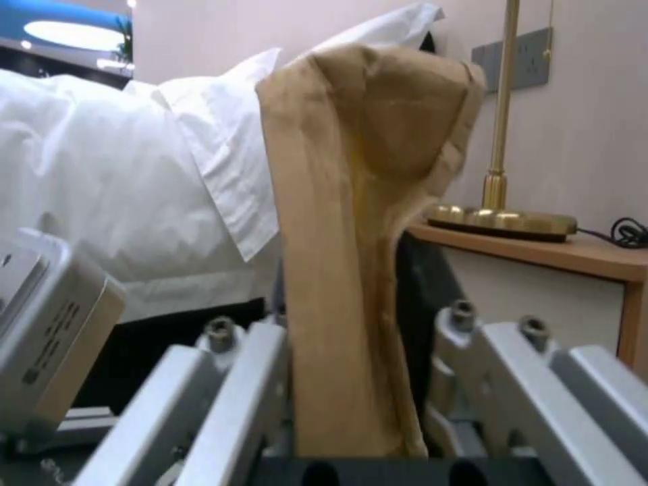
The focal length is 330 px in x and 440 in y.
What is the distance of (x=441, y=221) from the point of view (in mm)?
547

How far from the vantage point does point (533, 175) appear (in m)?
0.735

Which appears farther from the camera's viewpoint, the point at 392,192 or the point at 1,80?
the point at 1,80

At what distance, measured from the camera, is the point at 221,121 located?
17.67 inches

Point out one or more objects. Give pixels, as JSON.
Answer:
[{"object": "brown paper", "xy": [357, 223]}]

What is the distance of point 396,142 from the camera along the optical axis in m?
0.113

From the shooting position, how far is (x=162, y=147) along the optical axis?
1.393 ft

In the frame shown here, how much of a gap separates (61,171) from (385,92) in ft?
1.286

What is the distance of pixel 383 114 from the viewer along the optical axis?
110 millimetres

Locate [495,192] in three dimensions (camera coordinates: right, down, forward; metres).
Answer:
(0.284, -0.056, 0.550)

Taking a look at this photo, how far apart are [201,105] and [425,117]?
414 mm

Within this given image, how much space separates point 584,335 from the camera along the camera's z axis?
342 millimetres

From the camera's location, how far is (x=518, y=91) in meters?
0.752

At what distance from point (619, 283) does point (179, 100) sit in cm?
53.8

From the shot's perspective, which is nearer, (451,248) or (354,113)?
(354,113)

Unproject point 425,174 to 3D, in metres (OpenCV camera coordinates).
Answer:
(0.035, -0.016, 0.115)

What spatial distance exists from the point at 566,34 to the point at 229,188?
718 mm

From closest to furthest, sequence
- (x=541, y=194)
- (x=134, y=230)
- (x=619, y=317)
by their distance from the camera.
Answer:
(x=619, y=317)
(x=134, y=230)
(x=541, y=194)
